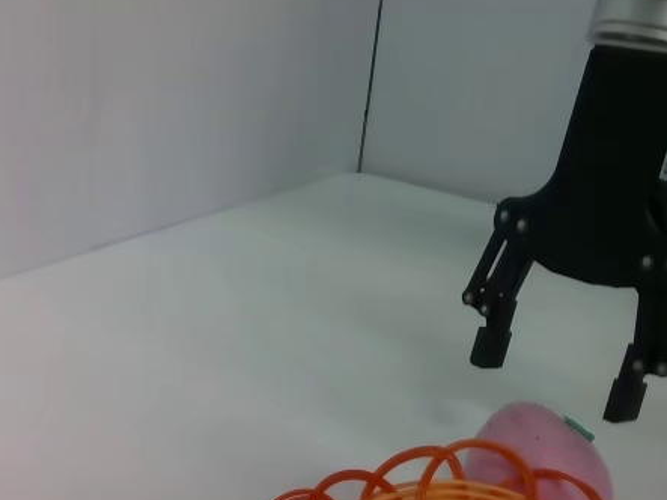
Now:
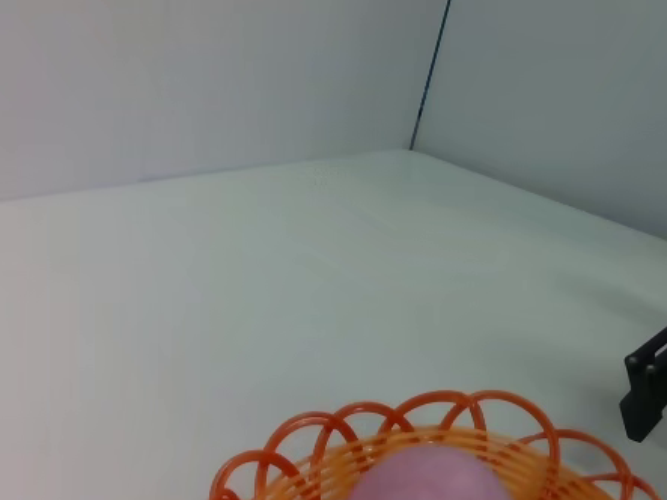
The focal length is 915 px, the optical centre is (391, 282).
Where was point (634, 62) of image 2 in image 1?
[572, 63]
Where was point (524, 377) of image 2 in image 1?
[498, 403]
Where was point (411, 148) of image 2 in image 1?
[359, 170]
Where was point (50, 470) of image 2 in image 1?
out of view
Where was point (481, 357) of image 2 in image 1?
[454, 388]
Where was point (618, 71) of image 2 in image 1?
[557, 73]
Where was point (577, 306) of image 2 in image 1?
[542, 318]
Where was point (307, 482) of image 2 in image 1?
out of view
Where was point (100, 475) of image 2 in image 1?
out of view
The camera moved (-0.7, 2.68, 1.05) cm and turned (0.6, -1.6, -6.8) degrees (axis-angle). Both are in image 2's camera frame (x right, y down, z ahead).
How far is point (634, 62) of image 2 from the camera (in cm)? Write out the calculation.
Match in image 1: (572, 63)
Lens distortion: small
Without the rotation = (572, 63) rotated by (-0.6, 1.6, 6.8) degrees = (622, 96)
Parallax in y = 96 - 62 = 34 px
Pixels from centre = 96 - 282 = -186 px
Depth = (focal length × move down - pixels from centre × move ahead) / parallax = (915 × 2.68 - (-186) × 1.05) / 34 = (2452.2 - (-195.3)) / 34 = 2647.5 / 34 = 77.9 cm
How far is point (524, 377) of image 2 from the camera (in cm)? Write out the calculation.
Match in image 1: (498, 403)
Lens distortion: small
Without the rotation = (498, 403) rotated by (-0.6, 1.6, 6.8) degrees = (508, 427)
Parallax in y = 427 - 377 = 50 px
Pixels from centre = 427 - 282 = 145 px
Depth = (focal length × move down - pixels from centre × move ahead) / parallax = (915 × 2.68 - 145 × 1.05) / 50 = (2452.2 - 152.25) / 50 = 2299.95 / 50 = 46.0 cm
